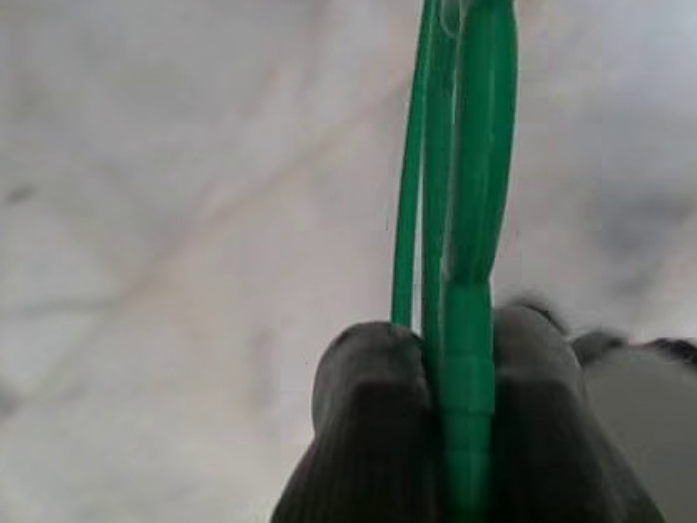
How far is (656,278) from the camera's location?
582mm

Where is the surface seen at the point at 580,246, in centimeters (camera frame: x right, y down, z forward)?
(20.8, -1.4, 59.5)

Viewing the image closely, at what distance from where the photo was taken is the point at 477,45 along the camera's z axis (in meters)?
0.07

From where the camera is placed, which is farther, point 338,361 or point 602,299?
point 602,299

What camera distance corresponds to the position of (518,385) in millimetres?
67

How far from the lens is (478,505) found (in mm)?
61

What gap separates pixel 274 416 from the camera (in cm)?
68.7

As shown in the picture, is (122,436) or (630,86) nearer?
(630,86)

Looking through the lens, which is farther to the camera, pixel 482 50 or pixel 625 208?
pixel 625 208

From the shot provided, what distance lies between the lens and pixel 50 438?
809 millimetres

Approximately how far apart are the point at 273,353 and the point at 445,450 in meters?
0.62

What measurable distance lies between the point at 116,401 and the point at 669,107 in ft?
2.12

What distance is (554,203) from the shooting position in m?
0.60

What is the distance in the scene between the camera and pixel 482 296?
0.235 feet

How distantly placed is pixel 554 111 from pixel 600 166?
0.209 ft

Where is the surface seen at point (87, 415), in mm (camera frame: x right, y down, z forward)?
(-302, 179, 793)

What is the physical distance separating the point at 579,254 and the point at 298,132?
0.28 meters

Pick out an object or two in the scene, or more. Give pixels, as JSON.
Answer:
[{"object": "green hanger", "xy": [465, 109]}]
